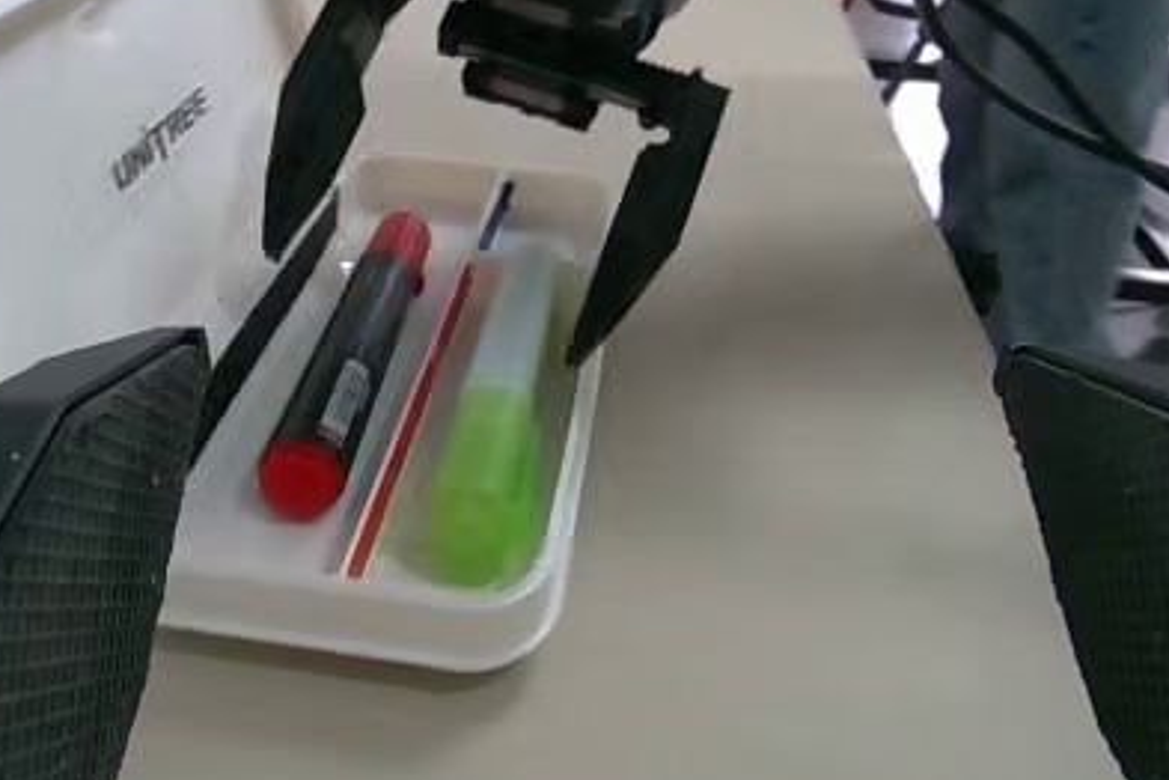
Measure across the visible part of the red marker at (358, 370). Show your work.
Actual span ≈ 1.6 cm
Opposite edges: (316, 350), (381, 381)
Apparent span = √((381 − 316)² + (381 − 350)²) = 72 px
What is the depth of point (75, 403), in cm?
7.9
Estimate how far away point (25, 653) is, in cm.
6.7
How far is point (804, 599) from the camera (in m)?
0.217
